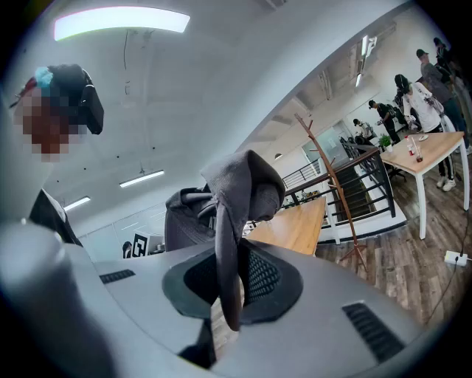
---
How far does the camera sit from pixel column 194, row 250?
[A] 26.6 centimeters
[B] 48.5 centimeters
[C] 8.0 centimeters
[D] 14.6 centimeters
C
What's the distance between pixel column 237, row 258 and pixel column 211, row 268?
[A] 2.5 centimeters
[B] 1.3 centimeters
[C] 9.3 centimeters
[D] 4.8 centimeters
A
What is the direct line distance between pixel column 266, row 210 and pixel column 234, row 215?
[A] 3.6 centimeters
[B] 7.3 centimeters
A
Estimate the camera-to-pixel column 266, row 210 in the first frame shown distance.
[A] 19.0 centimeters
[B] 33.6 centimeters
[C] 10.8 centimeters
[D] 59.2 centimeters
C
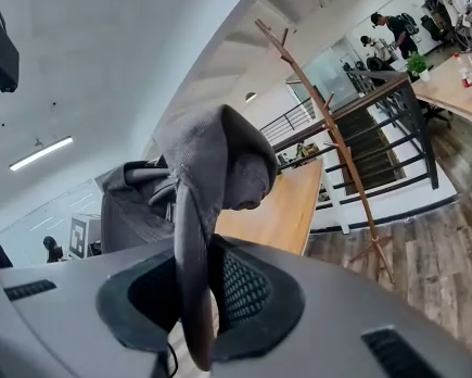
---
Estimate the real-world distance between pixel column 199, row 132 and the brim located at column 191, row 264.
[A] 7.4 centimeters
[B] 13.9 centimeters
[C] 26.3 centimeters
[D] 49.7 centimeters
A
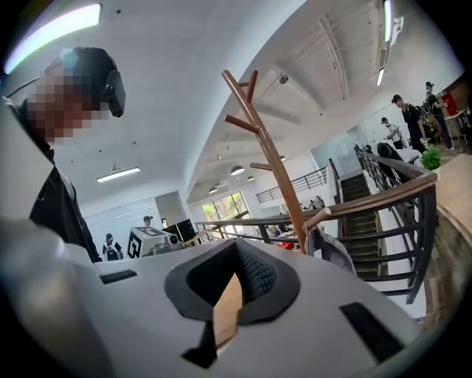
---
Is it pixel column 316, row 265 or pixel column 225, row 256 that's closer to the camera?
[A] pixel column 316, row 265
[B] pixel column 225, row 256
A
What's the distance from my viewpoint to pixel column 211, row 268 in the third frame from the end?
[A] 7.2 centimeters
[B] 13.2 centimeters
A
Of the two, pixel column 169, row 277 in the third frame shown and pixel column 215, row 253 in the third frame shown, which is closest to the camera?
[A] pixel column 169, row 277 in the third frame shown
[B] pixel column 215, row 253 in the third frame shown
A
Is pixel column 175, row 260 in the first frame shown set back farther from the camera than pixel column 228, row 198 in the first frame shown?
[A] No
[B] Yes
A
